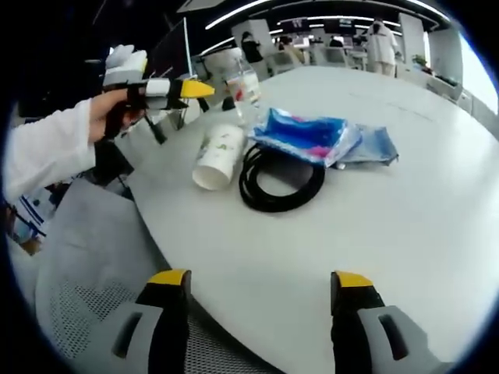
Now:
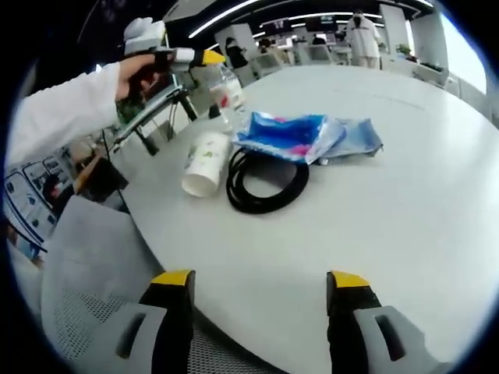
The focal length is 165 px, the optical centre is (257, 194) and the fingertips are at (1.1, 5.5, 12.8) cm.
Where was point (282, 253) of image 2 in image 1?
[293, 254]
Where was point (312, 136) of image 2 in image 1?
[331, 139]
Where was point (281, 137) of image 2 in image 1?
[299, 137]
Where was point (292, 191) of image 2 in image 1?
[307, 192]
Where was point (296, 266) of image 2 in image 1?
[305, 267]
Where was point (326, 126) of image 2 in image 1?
[346, 131]
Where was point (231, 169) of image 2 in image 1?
[245, 164]
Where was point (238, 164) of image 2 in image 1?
[252, 160]
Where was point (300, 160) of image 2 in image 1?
[319, 163]
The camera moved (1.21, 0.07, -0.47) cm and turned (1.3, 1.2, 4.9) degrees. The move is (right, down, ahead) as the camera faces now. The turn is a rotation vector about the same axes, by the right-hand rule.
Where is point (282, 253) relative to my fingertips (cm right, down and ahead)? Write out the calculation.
Match in image 1: (293, 254)
Lens distortion: too large to triangulate
Depth by eye ≈ 15.0 cm
Right of the camera ≈ 2.4 cm
Down from the camera ≈ 5.7 cm
Offset = (right, down, depth) - fingertips = (2.4, 5.7, 15.0) - (1.1, 5.5, 12.8) = (1.3, 0.2, 2.2) cm
Is that point where the fingertips would close? no
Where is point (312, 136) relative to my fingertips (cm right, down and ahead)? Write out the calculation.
Match in image 1: (331, 139)
Lens distortion: too large to triangulate
Depth by eye ≈ 17.8 cm
Right of the camera ≈ 6.4 cm
Down from the camera ≈ -6.9 cm
Offset = (right, down, depth) - fingertips = (6.4, -6.9, 17.8) - (1.1, 5.5, 12.8) = (5.3, -12.4, 5.0) cm
Is that point where the fingertips would close? no
